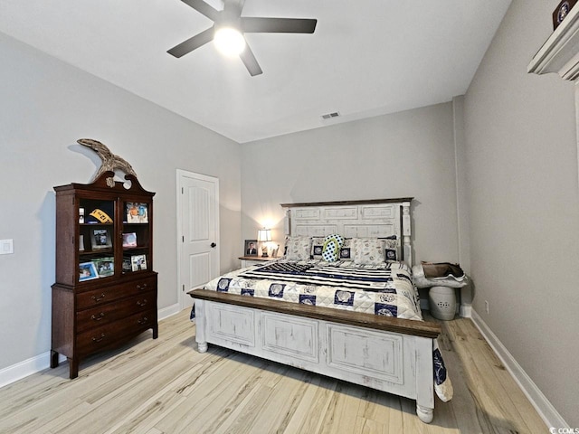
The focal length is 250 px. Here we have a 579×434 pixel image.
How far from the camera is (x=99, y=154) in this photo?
2686 mm

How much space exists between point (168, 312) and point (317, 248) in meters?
2.29

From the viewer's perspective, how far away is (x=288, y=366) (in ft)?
7.47

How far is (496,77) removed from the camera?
2.25 metres

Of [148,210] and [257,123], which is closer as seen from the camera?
[148,210]

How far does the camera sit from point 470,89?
117 inches

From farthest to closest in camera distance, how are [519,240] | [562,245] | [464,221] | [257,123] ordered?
[257,123], [464,221], [519,240], [562,245]

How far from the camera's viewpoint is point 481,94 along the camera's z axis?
8.57 feet

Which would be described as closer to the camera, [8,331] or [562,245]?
[562,245]

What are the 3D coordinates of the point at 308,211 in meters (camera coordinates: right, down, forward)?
(0.33, -0.10, 4.35)

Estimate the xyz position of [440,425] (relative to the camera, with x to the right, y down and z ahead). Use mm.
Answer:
(936, 1295, 1570)

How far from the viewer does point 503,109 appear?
211cm

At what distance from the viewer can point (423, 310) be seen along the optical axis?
138 inches

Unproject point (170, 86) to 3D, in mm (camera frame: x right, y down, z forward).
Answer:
(-1403, -1541, 2980)

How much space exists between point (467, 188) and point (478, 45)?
160 cm

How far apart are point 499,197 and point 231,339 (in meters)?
2.77

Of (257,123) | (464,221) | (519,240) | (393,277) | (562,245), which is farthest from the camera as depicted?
(257,123)

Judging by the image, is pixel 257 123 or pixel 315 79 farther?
pixel 257 123

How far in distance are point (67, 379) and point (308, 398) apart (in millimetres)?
2029

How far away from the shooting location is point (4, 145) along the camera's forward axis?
2.14 metres

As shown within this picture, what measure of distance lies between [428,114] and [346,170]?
1.36 m

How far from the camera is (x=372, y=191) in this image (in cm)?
394

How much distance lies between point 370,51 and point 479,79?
127 cm
